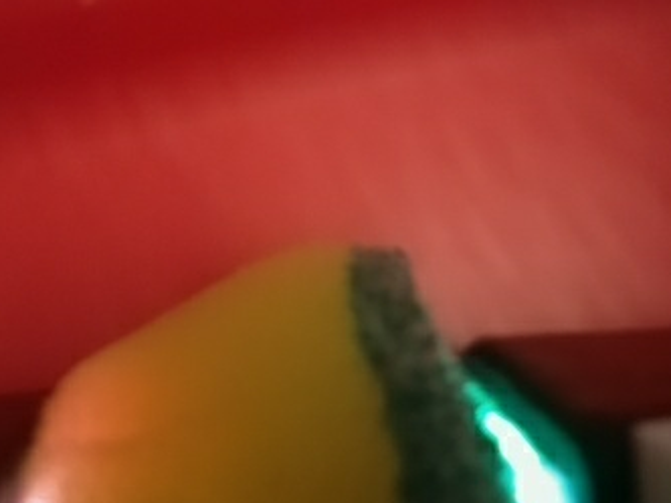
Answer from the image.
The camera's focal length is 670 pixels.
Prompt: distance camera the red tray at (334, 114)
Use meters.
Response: around 0.088 meters

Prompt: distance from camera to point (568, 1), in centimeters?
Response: around 8.7 centimeters

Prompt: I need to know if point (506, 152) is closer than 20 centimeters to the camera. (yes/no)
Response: yes

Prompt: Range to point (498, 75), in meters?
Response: around 0.088 meters

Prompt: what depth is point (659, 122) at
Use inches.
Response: around 3.4 inches

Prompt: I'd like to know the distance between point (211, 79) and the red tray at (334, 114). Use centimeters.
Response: around 1.7 centimeters

